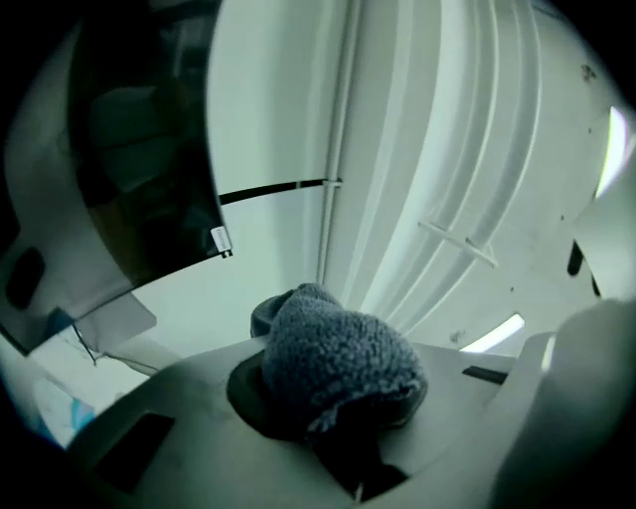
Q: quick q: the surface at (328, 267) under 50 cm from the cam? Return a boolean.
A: False
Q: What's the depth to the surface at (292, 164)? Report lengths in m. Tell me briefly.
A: The surface at (292, 164) has a depth from the camera of 0.53 m.
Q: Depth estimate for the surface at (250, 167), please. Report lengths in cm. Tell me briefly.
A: The range from the camera to the surface at (250, 167) is 44 cm.
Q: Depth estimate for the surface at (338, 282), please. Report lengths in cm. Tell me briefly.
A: In camera coordinates, the surface at (338, 282) has a depth of 103 cm.
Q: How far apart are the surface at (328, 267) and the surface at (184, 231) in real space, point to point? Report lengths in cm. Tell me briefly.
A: Straight-line distance, the surface at (328, 267) to the surface at (184, 231): 98 cm.
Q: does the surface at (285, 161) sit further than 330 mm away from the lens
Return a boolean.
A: True
